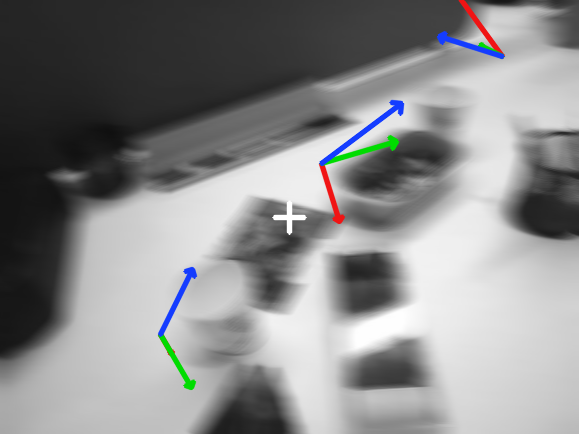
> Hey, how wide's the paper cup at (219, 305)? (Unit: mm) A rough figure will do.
71 mm.
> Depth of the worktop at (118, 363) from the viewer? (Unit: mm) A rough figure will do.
441 mm.
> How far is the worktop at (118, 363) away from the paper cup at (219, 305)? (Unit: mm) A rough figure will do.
122 mm.
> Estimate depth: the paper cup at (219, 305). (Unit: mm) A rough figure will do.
446 mm.
